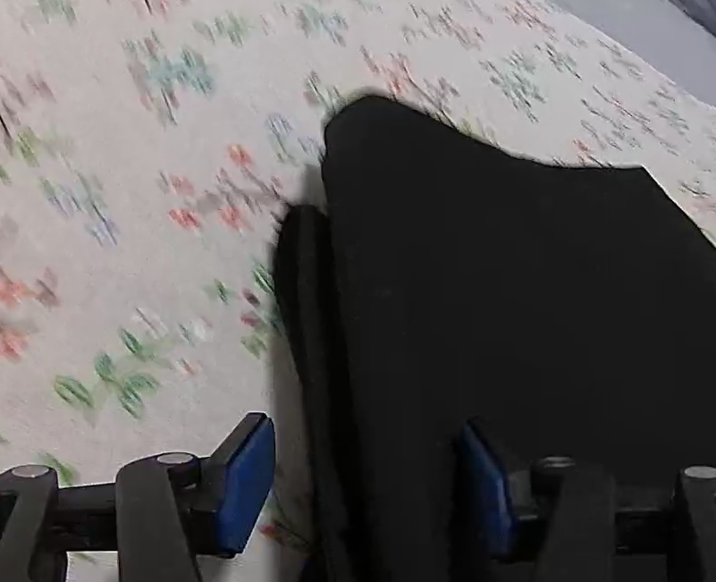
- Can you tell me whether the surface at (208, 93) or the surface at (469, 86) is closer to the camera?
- The surface at (208, 93)
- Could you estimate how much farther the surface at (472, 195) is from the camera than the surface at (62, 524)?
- 15.6 cm
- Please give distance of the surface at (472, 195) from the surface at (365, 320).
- 9.6 cm
